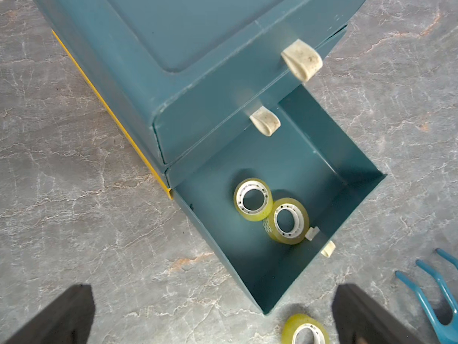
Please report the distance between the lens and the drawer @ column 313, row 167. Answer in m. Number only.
0.328

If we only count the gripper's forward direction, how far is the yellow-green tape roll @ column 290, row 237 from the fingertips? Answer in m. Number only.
0.155

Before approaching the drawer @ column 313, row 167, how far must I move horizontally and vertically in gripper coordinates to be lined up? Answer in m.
right: 0.133 / down: 0.076

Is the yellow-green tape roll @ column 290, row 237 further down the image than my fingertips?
no

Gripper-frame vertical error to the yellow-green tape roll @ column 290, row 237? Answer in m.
down: 0.122

